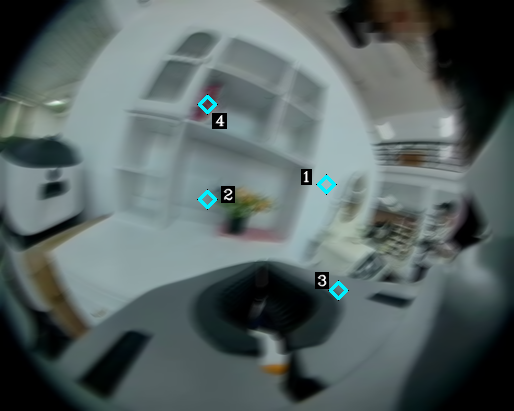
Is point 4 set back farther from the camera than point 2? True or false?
False
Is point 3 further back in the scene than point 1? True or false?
False
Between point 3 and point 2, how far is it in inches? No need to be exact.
The estimated distance from point 3 to point 2 is 30 inches.
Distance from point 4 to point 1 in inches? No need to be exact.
Between point 1 and point 4, the distance is 44 inches.
